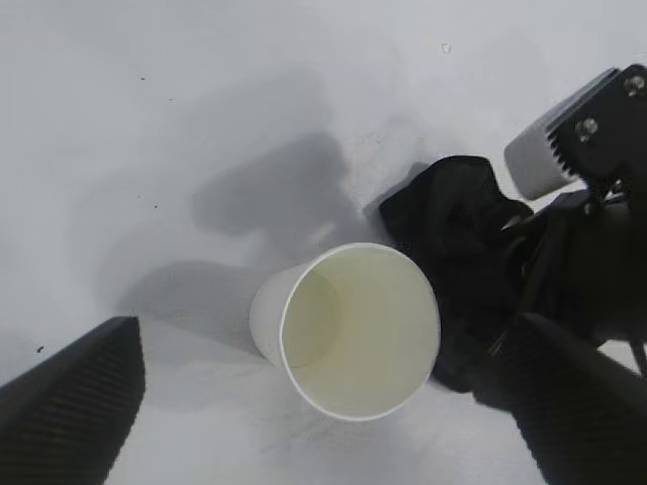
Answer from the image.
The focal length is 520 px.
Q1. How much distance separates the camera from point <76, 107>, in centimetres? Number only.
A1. 23.7

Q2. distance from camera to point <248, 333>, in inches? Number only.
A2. 10.2

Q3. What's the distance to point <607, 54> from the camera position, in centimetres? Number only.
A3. 39.3

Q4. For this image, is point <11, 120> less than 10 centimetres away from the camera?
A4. no

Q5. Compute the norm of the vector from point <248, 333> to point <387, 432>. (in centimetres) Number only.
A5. 9.8

